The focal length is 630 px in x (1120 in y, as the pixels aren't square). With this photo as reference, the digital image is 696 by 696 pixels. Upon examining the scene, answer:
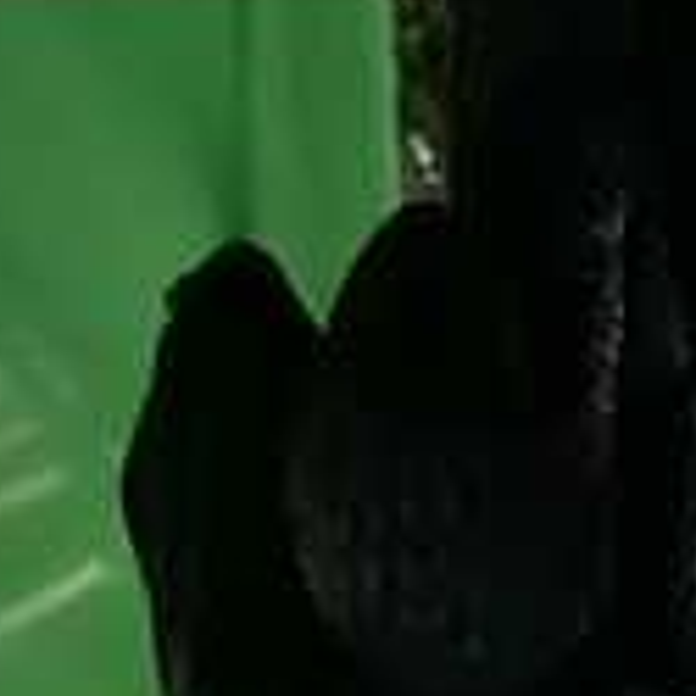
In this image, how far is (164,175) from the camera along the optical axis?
120.5 cm

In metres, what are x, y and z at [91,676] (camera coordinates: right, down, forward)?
(-0.435, 0.319, 1.181)

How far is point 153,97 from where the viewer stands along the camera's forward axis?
1190 millimetres

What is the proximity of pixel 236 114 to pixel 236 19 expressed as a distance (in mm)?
103

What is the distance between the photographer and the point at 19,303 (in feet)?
3.590

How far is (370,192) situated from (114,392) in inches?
22.22

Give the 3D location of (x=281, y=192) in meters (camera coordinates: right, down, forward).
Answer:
(-0.130, -0.179, 1.315)

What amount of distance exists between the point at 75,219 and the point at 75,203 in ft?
0.051

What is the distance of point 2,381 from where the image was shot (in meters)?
1.088

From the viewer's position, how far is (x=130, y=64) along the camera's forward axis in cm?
116.9

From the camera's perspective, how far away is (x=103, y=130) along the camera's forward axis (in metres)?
1.149

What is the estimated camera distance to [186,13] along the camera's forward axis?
3.986 ft

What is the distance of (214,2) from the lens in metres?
1.239

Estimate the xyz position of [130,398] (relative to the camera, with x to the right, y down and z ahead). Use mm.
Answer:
(-376, 49, 1192)

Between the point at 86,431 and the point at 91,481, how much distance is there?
50 millimetres

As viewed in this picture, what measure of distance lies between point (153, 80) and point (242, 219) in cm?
21.1

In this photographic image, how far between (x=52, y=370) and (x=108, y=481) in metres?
0.141

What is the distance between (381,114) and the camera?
1.425m
